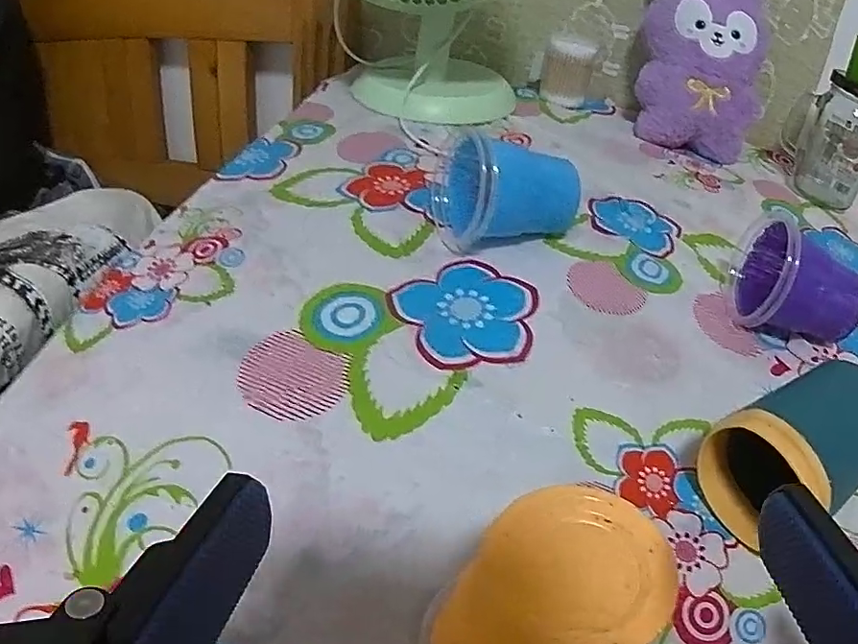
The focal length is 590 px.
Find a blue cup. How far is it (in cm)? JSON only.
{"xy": [491, 188], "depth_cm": 34.1}
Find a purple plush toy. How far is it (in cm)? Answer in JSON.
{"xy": [704, 27], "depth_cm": 53.3}
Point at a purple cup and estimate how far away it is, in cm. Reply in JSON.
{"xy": [790, 283], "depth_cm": 32.1}
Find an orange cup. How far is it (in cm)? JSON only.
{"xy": [534, 642], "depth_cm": 12.2}
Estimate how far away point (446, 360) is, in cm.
30.1
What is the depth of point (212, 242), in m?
0.339
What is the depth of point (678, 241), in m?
0.436
